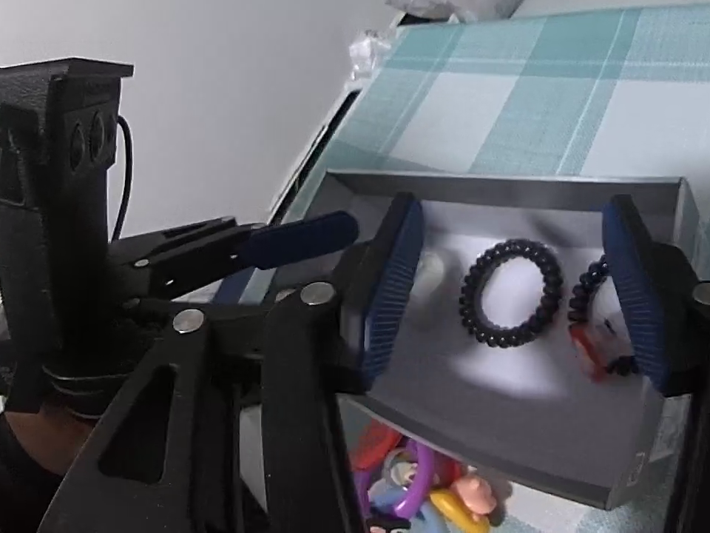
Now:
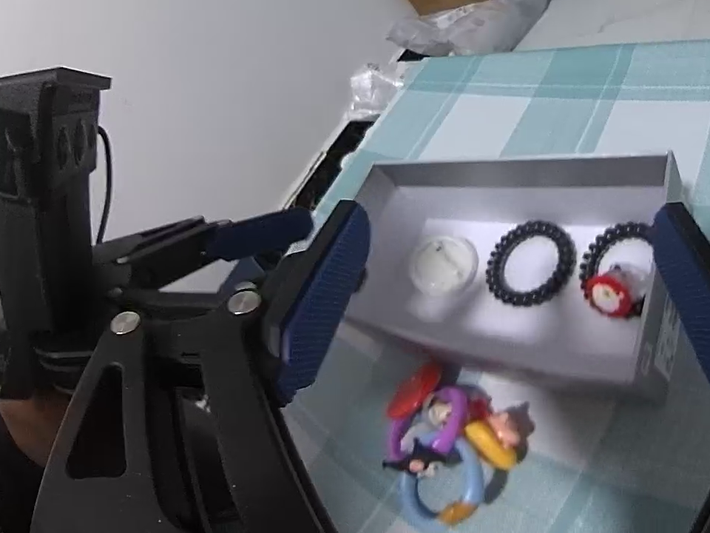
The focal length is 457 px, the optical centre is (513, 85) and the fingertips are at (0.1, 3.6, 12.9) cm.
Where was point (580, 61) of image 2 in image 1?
[576, 31]
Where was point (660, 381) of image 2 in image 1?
[659, 467]
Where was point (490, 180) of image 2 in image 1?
[461, 196]
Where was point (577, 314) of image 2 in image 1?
[565, 363]
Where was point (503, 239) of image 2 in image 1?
[479, 260]
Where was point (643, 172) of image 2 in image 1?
[648, 200]
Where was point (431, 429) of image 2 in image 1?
[394, 488]
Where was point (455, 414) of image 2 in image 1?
[421, 476]
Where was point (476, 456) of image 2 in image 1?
[443, 524]
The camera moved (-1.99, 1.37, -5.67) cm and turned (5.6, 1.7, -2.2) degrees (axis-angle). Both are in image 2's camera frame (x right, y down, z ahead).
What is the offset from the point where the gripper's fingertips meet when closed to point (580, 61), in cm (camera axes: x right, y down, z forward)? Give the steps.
Match in image 1: (576, 31)
Lens distortion: small
Without the rotation = (576, 31) rotated by (-5.6, -1.7, 2.2) degrees = (563, 78)
Parallax in x = 563 − 580 = -17 px
Pixels from centre = 563 − 513 = 50 px
Depth = (focal length × move right − pixels from centre × move ahead) ÷ parallax = (457 × (-1.99) − 50 × (-5.67)) ÷ (-17) = (-909.43 − (-283.5)) ÷ (-17) = -625.93 ÷ (-17) = 36.8 cm
Right of the camera = (x − centre x) × depth ÷ focal length = (580 − 513) × 36.8 ÷ 457 = 5.4 cm
Down from the camera = (y − centre y) × depth ÷ focal length = (61 − 85) × 36.8 ÷ 457 = -1.9 cm
From the fingertips = (right, down, depth) − fingertips = (5.4, -1.9, 36.8) − (0.1, 3.6, 12.9) = (5.3, -5.5, 23.9) cm
Would the fingertips close on that exact spot? no
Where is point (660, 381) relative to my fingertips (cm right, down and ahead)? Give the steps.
Match in image 1: (659, 467)
Lens distortion: too large to triangulate
Estimated depth ≈ 14.6 cm
Right of the camera ≈ 5.8 cm
Down from the camera ≈ 11.7 cm
From the fingertips = (right, down, depth) − fingertips = (5.8, 11.7, 14.6) − (0.1, 3.6, 12.9) = (5.7, 8.1, 1.7) cm
Would the fingertips close on that exact spot? no
